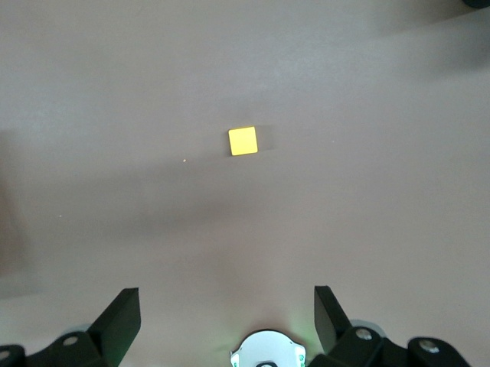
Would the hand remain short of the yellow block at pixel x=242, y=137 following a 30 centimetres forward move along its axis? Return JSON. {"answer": true}
